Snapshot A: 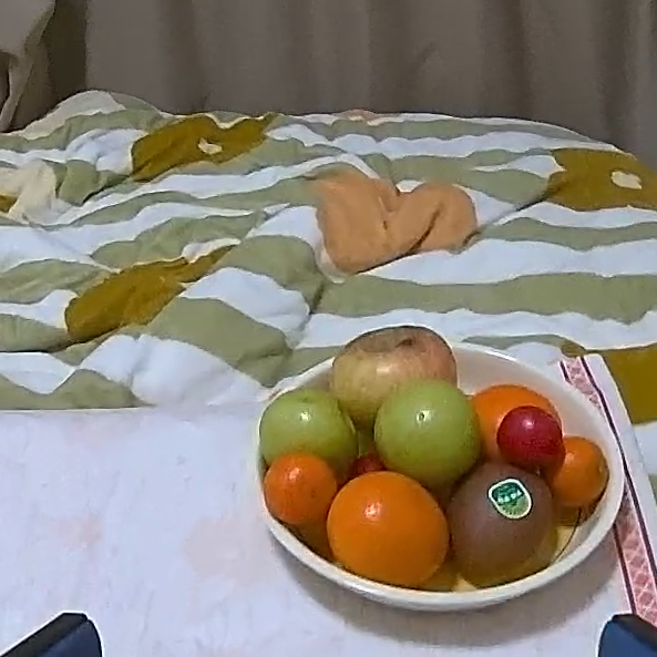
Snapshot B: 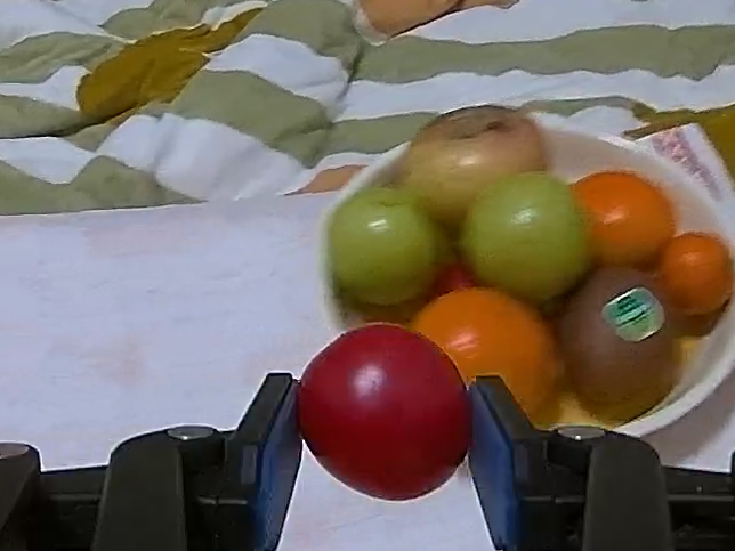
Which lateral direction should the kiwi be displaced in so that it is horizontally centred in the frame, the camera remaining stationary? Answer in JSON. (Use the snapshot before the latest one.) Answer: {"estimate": "left"}
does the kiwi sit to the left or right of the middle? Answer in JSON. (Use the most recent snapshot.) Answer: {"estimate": "right"}
